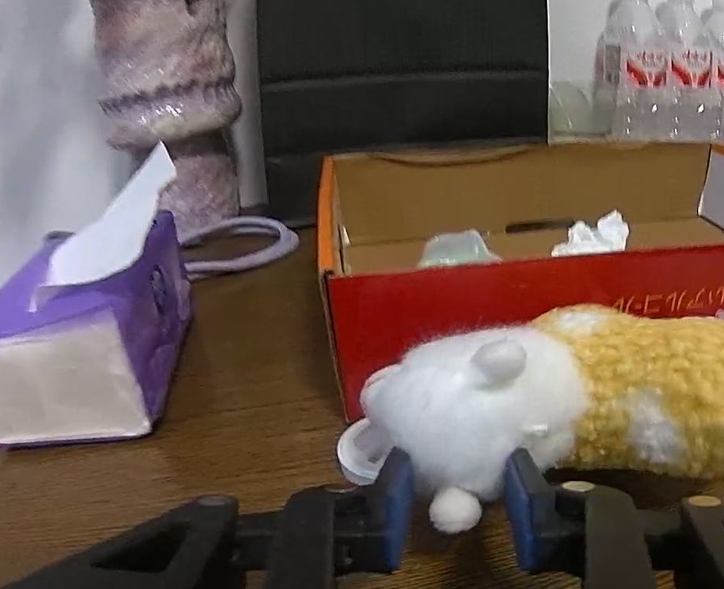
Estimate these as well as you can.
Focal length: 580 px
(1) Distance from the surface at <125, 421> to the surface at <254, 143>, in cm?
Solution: 38.7 centimeters
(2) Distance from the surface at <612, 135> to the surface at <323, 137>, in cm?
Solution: 30.8 centimeters
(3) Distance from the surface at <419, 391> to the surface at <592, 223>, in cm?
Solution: 35.8 centimeters
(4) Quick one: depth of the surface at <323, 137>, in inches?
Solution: 19.3 inches
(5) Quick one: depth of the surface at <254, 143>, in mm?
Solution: 577 millimeters
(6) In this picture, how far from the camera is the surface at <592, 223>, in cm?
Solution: 44.9 centimeters
